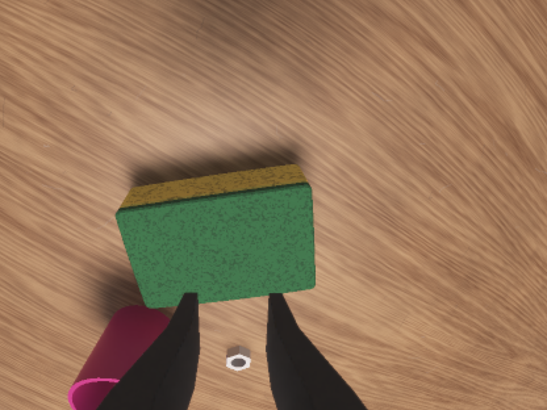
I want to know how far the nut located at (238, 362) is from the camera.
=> About 0.282 m
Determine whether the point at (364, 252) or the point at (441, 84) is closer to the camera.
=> The point at (441, 84)
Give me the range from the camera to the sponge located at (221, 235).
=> About 0.191 m
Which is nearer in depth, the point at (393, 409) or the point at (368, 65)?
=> The point at (368, 65)
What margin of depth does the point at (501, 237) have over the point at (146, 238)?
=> About 0.079 m
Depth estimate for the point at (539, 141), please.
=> About 0.232 m
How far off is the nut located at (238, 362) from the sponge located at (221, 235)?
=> About 0.147 m
